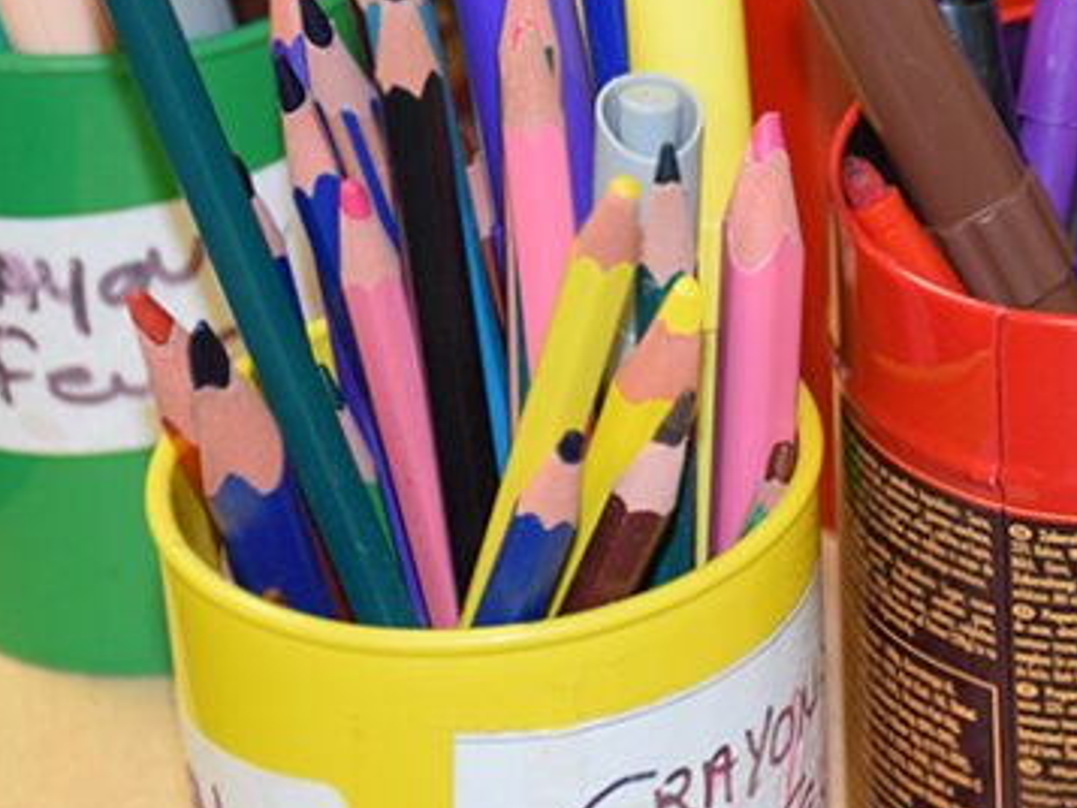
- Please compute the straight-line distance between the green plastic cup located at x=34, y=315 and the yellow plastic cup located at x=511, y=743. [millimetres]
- Around 136 mm.
